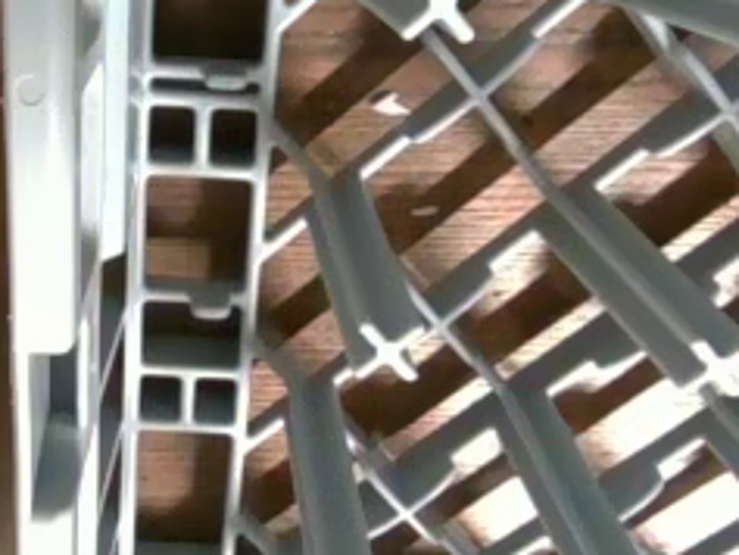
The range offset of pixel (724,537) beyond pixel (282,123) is 6.6cm.
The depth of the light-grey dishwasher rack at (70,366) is 16.4cm.
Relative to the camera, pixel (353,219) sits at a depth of 21.2cm.
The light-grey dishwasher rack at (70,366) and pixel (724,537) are 21.5cm apart.
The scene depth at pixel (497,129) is 23.6cm.
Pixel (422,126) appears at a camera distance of 23.2cm.
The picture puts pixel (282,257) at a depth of 25.5cm.
